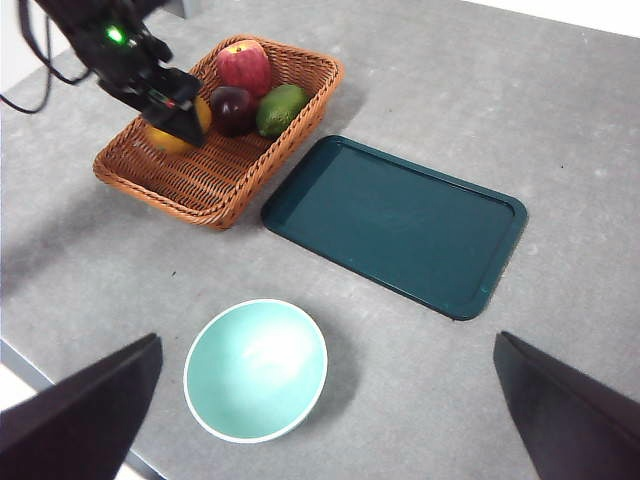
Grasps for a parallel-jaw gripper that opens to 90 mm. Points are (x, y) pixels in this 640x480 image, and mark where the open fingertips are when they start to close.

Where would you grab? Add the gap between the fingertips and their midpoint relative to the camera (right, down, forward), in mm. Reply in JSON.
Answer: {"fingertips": [[193, 431], [251, 385]], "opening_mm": 58, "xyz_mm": [-90, 146, 389]}

